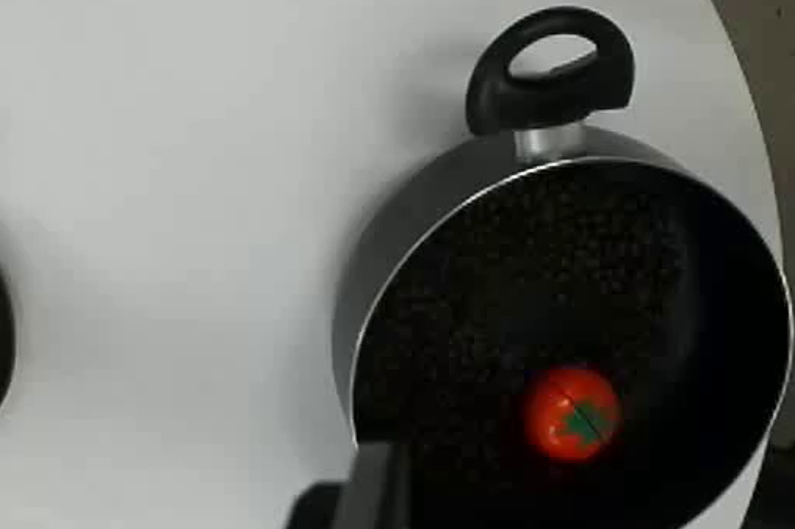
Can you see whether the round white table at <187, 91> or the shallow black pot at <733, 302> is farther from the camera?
the shallow black pot
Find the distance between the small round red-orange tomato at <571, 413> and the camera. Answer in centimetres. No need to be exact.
69 centimetres
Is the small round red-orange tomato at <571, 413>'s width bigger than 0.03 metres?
yes
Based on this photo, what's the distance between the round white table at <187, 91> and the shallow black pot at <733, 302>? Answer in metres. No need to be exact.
0.34 metres
